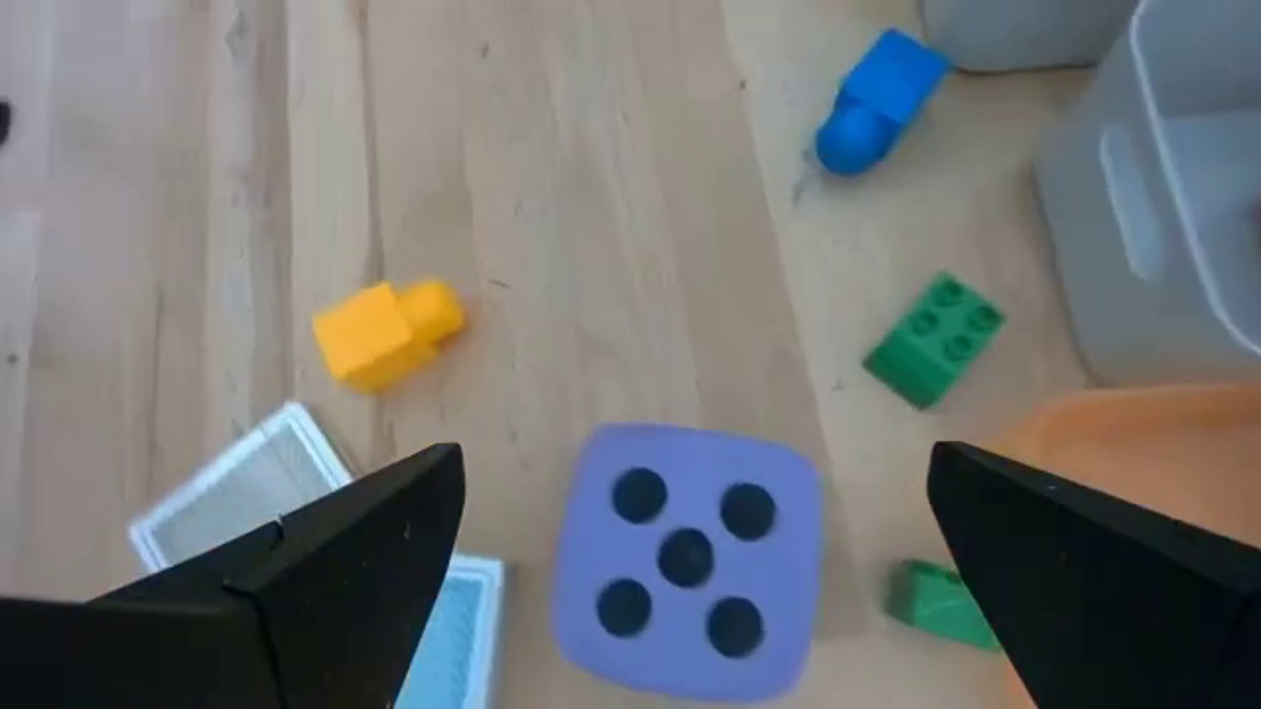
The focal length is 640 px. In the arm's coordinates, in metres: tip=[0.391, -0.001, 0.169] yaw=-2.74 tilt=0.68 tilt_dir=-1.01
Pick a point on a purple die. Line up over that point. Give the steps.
Purple die: pixel (684, 591)
Spot straight below the gripper: (704, 508)
Offset right in the picture ≈ -0.007 m
Offset up in the picture ≈ -0.023 m
Picture right, in the arm's axes = (cos(yaw), sin(yaw)) = (cos(-2.74), sin(-2.74)) = (-0.920, -0.391)
Picture up, in the arm's axes = (-sin(yaw), cos(yaw)) = (0.391, -0.920)
Move = offset right * picture right + offset up * picture up = -0.007 * (-0.920, -0.391) + (-0.023) * (0.391, -0.920) = (-0.003, 0.024) m
Goal = tip + move = (0.391, -0.001) + (-0.003, 0.024) = (0.388, 0.023) m
Distance to move = sqrt((-0.003)^2 + 0.024^2) = 0.024 m
Already lined up (within 0.02 m)? 0.024 >= 0.02, so no
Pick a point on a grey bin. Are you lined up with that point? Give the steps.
Grey bin: pixel (1149, 164)
Spot straight below the gripper: (704, 508)
Offset right in the picture ≈ 0.150 m
Offset up in the picture ≈ 0.109 m
Picture right, in the arm's axes = (cos(yaw), sin(yaw)) = (cos(-2.74), sin(-2.74)) = (-0.920, -0.391)
Picture up, in the arm's axes = (-sin(yaw), cos(yaw)) = (0.391, -0.920)
Move = offset right * picture right + offset up * picture up = 0.150 * (-0.920, -0.391) + 0.109 * (0.391, -0.920) = (-0.095, -0.159) m
Goal = tip + move = (0.391, -0.001) + (-0.095, -0.159) = (0.296, -0.160) m
Distance to move = sqrt((-0.095)^2 + (-0.159)^2) = 0.185 m
Lined up (within 0.02 m)? 0.185 >= 0.02, so no
